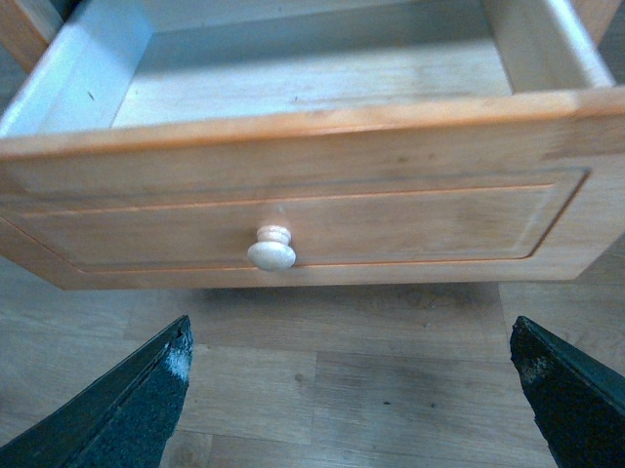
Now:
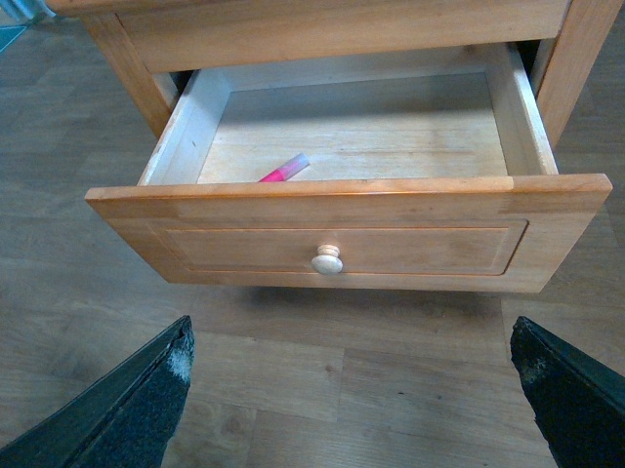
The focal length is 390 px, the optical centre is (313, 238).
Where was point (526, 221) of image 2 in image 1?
[585, 172]
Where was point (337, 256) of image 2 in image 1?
[287, 243]
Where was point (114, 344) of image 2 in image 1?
[39, 362]
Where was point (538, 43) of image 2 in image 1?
out of view
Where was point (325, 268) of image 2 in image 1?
[268, 262]
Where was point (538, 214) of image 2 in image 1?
[609, 158]
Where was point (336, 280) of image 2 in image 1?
[292, 276]
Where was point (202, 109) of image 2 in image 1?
[103, 49]
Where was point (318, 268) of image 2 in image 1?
[258, 262]
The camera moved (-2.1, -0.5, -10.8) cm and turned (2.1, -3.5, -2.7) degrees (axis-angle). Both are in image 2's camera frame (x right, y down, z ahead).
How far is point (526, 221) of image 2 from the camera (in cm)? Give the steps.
Same point in image 1: (585, 172)
Lens distortion: small
Corrected for the turn = (585, 172) rotated by (-2.1, 3.5, 2.7) degrees = (623, 198)
Parallax in x = 623 - 526 = 97 px
Pixels from centre = 623 - 313 = 310 px
Depth = (focal length * move right - pixels from centre * move ahead) / parallax = (390 * (-2.1) - 310 * (-10.8)) / 97 = (-819 - (-3348)) / 97 = 2529 / 97 = 26.1 cm
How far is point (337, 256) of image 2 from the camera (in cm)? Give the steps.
Same point in image 1: (287, 243)
Lens distortion: small
Corrected for the turn = (287, 243) rotated by (-2.1, 3.5, 2.7) degrees = (310, 257)
Parallax in x = 310 - 337 = -27 px
Pixels from centre = 310 - 313 = -3 px
Depth = (focal length * move right - pixels from centre * move ahead) / parallax = (390 * (-2.1) - (-3) * (-10.8)) / (-27) = (-819 - 32.4) / (-27) = -851.4 / (-27) = 31.5 cm
